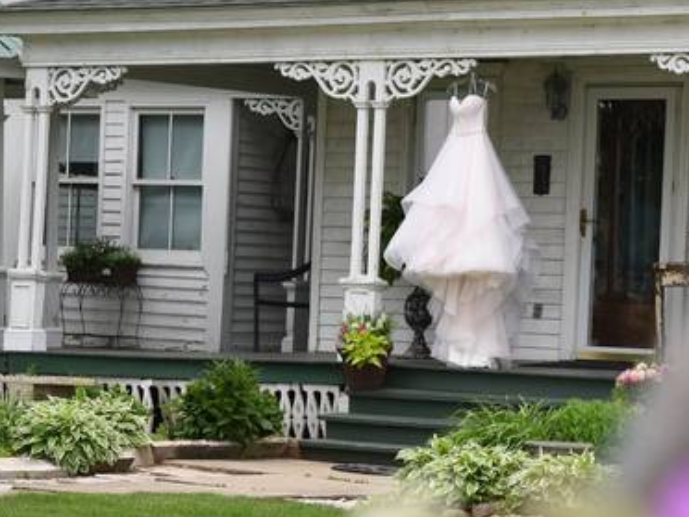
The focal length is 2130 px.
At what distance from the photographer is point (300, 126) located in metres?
20.5

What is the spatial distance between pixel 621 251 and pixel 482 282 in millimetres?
1948

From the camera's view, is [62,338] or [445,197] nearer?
[445,197]

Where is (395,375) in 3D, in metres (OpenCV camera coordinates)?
(0.40, 0.91, 16.61)

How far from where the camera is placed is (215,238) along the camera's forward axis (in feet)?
69.2

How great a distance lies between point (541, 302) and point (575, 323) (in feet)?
1.10

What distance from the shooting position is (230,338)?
20882mm

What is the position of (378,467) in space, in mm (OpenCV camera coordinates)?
(253, 1553, 15788)

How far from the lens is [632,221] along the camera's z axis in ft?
58.4

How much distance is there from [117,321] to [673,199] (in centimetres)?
671

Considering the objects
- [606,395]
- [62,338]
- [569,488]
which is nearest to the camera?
[569,488]

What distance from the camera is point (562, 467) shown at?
13.0 m

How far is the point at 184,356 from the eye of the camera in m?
17.7

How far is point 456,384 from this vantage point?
53.2 feet

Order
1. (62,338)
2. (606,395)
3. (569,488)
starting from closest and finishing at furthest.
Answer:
(569,488)
(606,395)
(62,338)

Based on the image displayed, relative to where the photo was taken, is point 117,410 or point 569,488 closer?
point 569,488

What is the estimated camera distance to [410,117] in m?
19.2

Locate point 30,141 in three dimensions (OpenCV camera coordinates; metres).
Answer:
(-2.72, -1.01, 18.86)

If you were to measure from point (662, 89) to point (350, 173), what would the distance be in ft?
10.8

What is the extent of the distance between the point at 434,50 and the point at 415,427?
2.89 m

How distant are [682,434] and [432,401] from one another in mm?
15575

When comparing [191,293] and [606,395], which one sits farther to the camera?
[191,293]

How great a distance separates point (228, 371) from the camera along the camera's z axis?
1670cm
